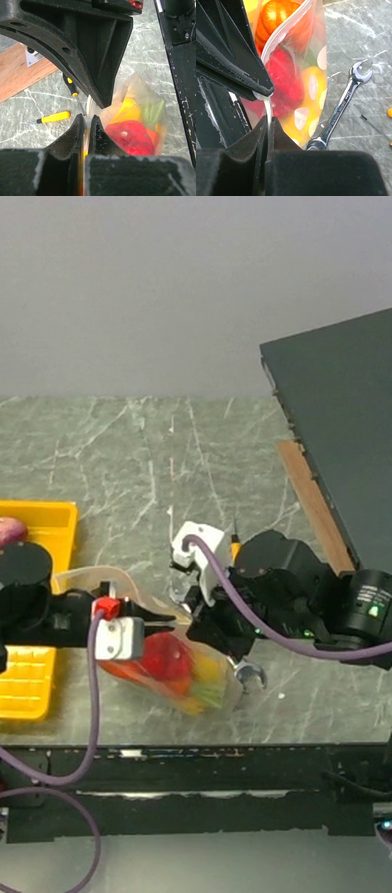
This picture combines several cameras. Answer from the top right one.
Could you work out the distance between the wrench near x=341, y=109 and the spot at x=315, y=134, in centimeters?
Looks like 7.2 cm.

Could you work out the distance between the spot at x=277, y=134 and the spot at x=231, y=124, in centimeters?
Looks like 30.1 cm.

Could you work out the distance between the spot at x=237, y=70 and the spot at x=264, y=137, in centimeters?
Looks like 4.1 cm.

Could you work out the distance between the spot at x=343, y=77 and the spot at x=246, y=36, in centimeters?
Looks like 28.9 cm.

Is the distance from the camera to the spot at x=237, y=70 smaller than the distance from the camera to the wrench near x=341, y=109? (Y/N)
Y.

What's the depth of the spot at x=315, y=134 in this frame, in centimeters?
The camera is 36.7 cm from the spot at x=315, y=134.

